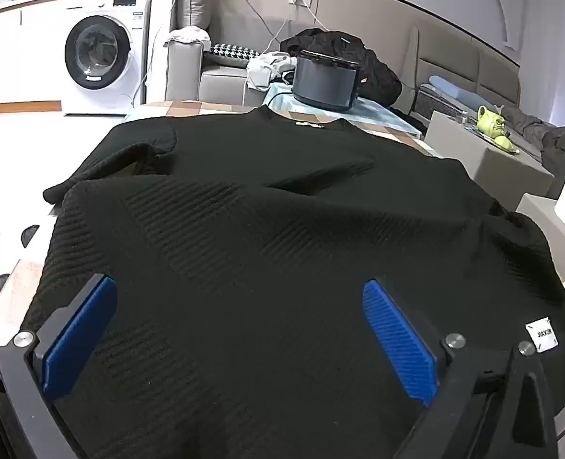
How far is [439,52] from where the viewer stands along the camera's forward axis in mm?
2690

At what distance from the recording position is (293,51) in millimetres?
1772

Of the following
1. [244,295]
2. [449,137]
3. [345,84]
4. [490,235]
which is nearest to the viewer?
[244,295]

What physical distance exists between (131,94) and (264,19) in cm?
141.9

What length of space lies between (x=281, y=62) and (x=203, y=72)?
523 mm

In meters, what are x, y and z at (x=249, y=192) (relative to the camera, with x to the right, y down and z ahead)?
(-0.038, -0.042, 0.340)

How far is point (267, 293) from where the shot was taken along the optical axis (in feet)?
0.92

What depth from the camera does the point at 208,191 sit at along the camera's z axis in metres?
0.33

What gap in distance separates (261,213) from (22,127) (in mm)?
2442

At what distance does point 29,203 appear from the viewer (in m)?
1.00

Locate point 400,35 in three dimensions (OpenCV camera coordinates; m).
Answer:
(1.387, -2.024, 2.530)

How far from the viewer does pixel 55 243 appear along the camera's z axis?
0.22 meters

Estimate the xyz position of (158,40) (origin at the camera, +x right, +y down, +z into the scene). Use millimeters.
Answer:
(-833, -1301, 1610)

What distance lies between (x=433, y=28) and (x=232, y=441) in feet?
12.56

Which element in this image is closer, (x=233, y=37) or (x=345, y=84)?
(x=345, y=84)

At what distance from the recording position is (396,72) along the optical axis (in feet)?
9.05

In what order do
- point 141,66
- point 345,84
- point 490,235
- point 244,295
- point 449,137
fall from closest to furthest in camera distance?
1. point 244,295
2. point 490,235
3. point 449,137
4. point 345,84
5. point 141,66

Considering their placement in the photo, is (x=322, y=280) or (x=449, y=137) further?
(x=449, y=137)

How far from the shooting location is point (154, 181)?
30.8 cm

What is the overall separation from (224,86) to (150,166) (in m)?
1.55

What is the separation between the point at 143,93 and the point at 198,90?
511 mm

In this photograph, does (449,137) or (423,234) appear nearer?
(423,234)

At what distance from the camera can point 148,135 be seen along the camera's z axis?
19.14 inches
